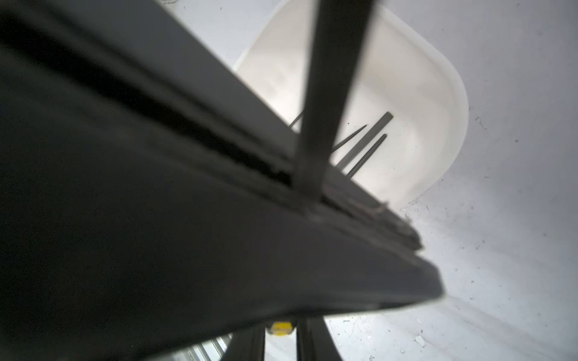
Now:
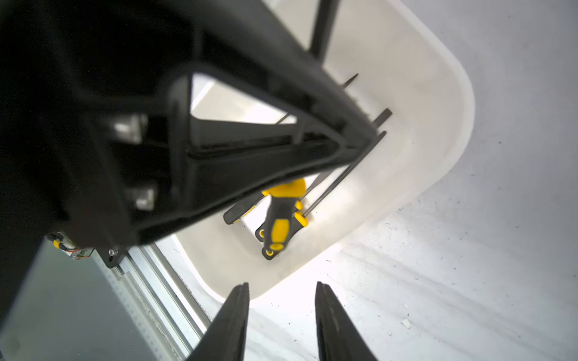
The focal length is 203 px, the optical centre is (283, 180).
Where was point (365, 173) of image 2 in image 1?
[367, 179]
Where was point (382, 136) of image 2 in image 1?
[383, 139]
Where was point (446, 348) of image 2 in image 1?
out of view
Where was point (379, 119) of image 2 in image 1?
[380, 123]
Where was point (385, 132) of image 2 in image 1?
[385, 135]
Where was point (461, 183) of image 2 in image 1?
[474, 186]
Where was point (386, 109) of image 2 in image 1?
[387, 113]
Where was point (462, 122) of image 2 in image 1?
[455, 122]
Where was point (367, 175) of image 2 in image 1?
[369, 181]
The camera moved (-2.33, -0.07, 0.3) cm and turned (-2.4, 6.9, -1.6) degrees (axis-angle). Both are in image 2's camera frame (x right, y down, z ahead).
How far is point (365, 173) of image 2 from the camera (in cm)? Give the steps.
Match in image 1: (367, 179)
Lens distortion: small
With the camera's turn undone = (367, 179) rotated by (2.4, -6.9, 1.6) degrees = (340, 173)
Parallax in x = 340 - 365 = -25 px
Pixels from centre = 340 - 283 = 57 px
Depth = (focal length * move right - pixels from centre * move ahead) / parallax = (203 * (-2.33) - 57 * 0.3) / (-25) = (-472.99 - 17.1) / (-25) = -490.09 / (-25) = 19.6 cm
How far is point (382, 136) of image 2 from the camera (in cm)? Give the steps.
Match in image 1: (383, 139)
Lens distortion: small
With the camera's turn undone = (383, 139) rotated by (2.4, -6.9, 1.6) degrees = (356, 135)
Parallax in x = 356 - 382 = -26 px
Pixels from centre = 356 - 283 = 73 px
Depth = (focal length * move right - pixels from centre * move ahead) / parallax = (203 * (-2.33) - 73 * 0.3) / (-26) = (-472.99 - 21.9) / (-26) = -494.89 / (-26) = 19.0 cm
